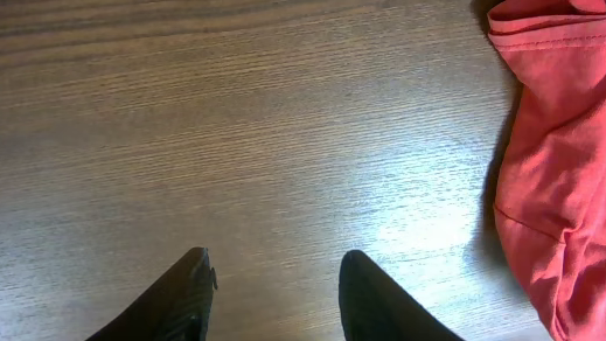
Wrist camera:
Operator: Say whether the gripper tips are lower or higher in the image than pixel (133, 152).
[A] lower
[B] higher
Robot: A
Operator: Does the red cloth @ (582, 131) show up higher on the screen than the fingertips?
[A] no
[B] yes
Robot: B
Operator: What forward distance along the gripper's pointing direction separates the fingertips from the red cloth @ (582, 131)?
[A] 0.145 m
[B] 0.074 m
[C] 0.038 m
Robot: A
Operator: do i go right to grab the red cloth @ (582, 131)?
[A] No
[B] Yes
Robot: B
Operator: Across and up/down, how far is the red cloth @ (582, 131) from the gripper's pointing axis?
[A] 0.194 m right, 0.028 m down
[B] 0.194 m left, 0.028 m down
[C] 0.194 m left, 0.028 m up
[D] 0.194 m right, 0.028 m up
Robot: A
